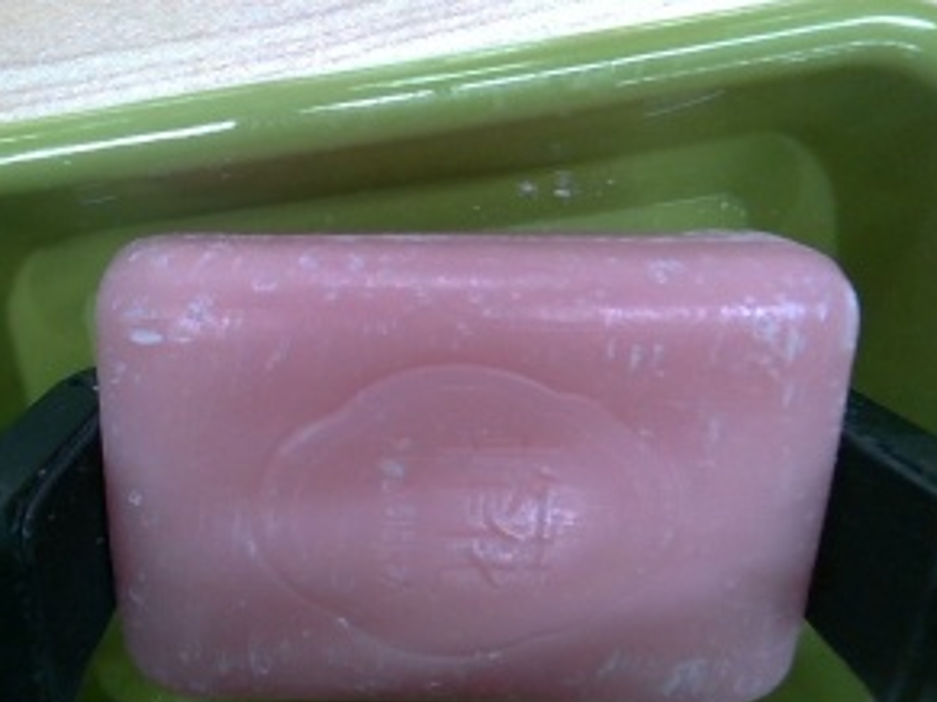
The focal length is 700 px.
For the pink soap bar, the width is 4.8 centimetres.
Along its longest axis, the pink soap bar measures 7.1 centimetres.
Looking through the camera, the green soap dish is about 7.9 centimetres away.
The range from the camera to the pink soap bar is 6.6 centimetres.
